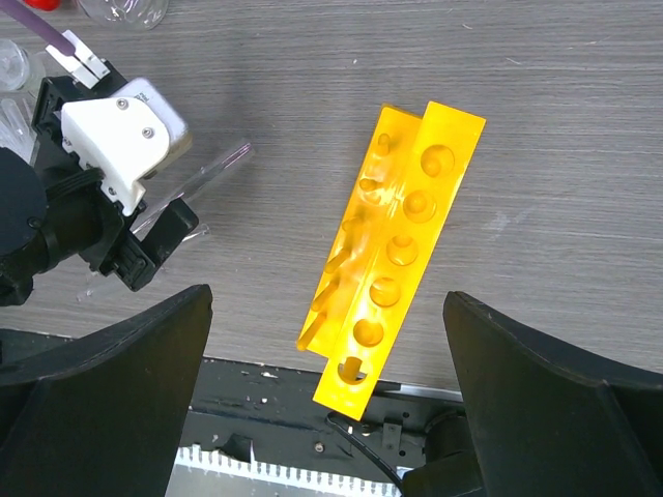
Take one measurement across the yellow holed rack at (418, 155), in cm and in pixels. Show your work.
True size ~ 22.6 cm
Edge pixels: (317, 402), (438, 104)
Size in the image = sqrt((438 - 317)**2 + (402 - 104)**2) = 322 px
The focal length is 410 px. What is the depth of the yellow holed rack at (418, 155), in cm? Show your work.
Depth = focal length * true size / size in the image = 410 * 22.6 / 322 = 28.8 cm
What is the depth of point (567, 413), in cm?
7.0
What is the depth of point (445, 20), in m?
0.334
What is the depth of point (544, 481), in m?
0.080
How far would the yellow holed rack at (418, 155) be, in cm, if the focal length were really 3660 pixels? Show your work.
Depth = focal length * true size / size in the image = 3660 * 22.6 / 322 = 256.9 cm
